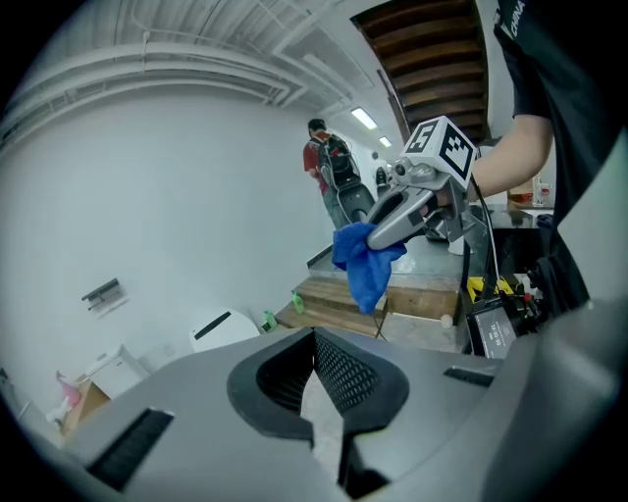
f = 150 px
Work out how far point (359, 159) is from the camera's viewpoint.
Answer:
~316 cm
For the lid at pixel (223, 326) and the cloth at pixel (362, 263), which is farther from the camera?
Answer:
the lid
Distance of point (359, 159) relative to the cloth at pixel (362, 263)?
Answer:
~386 cm
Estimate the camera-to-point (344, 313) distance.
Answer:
~128 cm
